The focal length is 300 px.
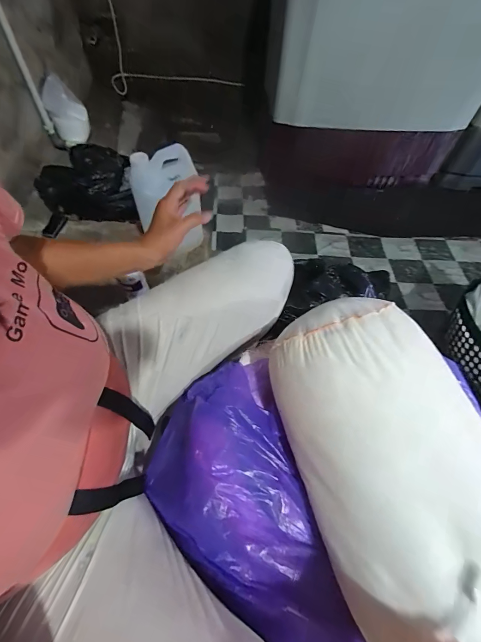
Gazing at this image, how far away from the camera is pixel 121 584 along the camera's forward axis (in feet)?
1.092

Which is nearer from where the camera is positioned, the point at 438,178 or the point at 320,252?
the point at 320,252

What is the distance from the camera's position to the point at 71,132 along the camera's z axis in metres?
1.449

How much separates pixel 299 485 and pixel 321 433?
4.15 inches

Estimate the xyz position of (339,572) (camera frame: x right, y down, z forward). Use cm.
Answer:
(11.6, 29.6, 35.8)

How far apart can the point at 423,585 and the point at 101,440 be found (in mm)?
375

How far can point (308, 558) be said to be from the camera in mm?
388

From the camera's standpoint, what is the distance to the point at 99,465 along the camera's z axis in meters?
0.359

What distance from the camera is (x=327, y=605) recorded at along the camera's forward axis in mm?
359

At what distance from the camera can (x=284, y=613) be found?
1.142 ft

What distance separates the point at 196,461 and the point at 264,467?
0.317 ft

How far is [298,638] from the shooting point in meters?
0.345

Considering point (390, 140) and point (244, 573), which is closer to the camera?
point (244, 573)

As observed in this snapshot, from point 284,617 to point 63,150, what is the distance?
73.82 inches

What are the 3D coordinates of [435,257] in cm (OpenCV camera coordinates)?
(92.2, -29.7, 143.0)

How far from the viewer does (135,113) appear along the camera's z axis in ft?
6.702

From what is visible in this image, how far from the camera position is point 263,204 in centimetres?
158.1

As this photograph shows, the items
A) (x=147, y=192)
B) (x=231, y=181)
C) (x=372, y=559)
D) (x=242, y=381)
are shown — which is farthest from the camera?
(x=231, y=181)

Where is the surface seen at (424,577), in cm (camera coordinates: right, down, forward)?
(18.3, 25.4, 30.1)

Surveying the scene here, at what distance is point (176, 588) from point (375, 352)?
35.2 cm

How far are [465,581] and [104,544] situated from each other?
0.389m

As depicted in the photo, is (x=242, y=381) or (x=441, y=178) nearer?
(x=242, y=381)

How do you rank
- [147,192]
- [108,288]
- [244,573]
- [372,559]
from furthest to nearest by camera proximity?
1. [108,288]
2. [147,192]
3. [244,573]
4. [372,559]
